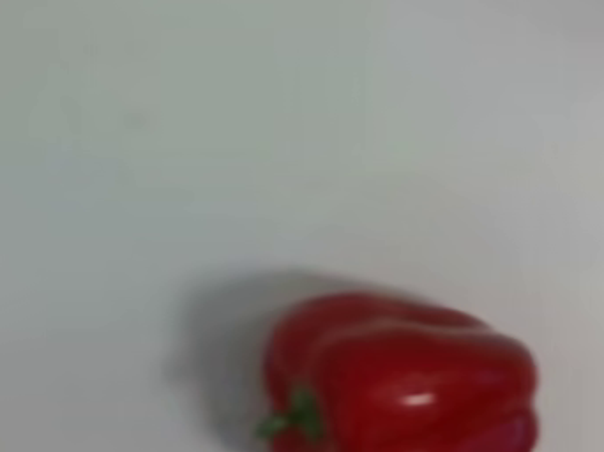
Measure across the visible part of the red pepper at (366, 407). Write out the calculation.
Real size ≈ 8.4 cm
Opposite edges: (271, 401), (535, 420)
Size in the image = √((535 - 271)² + (420 - 401)²) = 265 px
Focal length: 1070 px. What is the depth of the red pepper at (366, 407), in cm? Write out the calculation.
Distance = focal length × real size / size in the image = 1070 × 8.4 / 265 = 33.9 cm
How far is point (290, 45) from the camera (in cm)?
37.6
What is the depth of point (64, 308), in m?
0.365
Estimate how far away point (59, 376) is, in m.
0.366
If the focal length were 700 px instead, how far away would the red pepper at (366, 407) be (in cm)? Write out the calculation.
Distance = focal length × real size / size in the image = 700 × 8.4 / 265 = 22.2 cm
